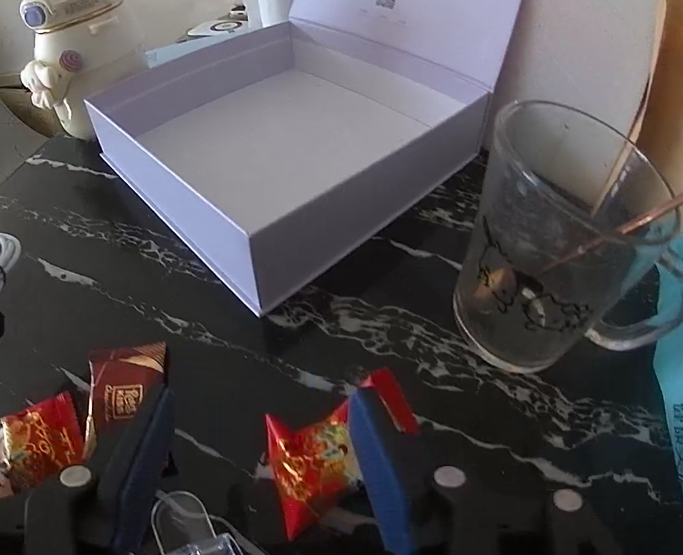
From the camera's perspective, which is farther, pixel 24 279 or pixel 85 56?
pixel 85 56

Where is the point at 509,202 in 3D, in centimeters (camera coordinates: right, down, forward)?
(6.1, -2.6, 14.3)

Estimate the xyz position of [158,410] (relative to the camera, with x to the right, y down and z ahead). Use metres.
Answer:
(-0.042, 0.032, 0.089)

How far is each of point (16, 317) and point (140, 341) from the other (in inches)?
3.71

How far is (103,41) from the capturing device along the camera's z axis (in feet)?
0.824

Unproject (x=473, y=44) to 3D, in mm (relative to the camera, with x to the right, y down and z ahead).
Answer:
(106, -170, 270)

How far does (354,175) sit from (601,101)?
20.7 cm

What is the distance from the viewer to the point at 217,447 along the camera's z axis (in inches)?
6.80

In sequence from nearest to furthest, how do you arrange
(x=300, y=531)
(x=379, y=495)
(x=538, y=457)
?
(x=379, y=495), (x=300, y=531), (x=538, y=457)

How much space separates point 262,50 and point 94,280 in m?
0.274

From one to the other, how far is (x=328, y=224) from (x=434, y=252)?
7.6cm

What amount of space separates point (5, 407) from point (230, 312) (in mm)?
141

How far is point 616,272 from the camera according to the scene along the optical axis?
5.08 inches

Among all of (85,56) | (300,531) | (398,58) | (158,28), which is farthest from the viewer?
(158,28)

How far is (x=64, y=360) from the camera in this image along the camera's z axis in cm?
19.1

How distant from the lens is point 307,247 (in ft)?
0.692

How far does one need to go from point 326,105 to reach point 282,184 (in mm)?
118

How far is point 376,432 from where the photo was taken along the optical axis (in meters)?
0.087

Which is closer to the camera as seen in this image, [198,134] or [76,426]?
[76,426]

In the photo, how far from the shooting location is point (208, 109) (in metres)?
0.346

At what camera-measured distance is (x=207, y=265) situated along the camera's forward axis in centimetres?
23.7

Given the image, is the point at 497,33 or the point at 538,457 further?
the point at 497,33

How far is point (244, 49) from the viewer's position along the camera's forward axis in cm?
34.8
